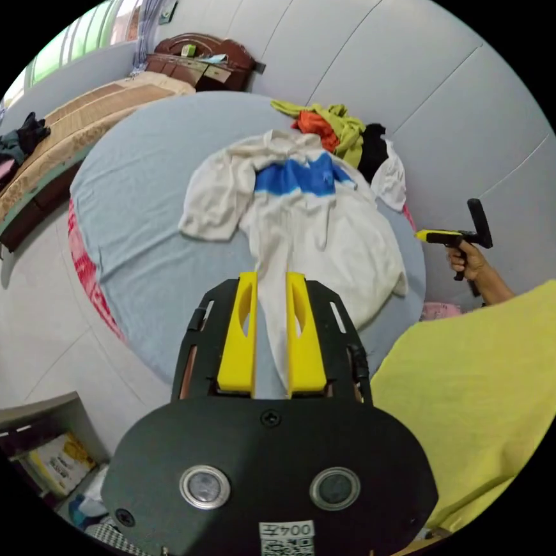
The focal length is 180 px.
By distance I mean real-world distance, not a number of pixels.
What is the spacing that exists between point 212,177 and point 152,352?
0.341 metres

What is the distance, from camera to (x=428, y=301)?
103.5 cm

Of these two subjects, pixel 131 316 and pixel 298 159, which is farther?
pixel 298 159

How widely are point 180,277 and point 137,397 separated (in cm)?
20.6

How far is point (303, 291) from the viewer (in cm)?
10.5

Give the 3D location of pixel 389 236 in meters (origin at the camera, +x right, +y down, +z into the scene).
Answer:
(0.360, -0.132, 0.512)

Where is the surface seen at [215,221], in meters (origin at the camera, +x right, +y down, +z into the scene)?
(-0.114, -0.104, 0.310)

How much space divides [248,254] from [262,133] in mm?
489

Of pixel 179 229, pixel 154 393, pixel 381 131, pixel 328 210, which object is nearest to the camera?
pixel 154 393

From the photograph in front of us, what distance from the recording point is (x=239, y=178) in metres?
0.345

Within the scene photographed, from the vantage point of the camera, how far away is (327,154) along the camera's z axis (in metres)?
0.498

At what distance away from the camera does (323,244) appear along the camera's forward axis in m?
0.407

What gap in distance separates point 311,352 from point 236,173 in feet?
1.285

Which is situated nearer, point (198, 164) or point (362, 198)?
point (198, 164)

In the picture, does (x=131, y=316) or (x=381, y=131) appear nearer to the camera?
(x=131, y=316)

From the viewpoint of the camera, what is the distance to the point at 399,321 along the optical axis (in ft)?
1.429

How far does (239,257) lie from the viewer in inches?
12.55

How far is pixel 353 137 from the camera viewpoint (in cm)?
56.0

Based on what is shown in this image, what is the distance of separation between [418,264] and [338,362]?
759 mm

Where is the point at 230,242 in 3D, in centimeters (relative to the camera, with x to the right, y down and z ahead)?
(-8.8, -6.5, 32.2)

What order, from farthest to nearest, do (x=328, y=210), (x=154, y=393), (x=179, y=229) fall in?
(x=328, y=210)
(x=179, y=229)
(x=154, y=393)

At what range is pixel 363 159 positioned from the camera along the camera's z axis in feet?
2.008

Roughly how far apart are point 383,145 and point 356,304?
73.4 centimetres
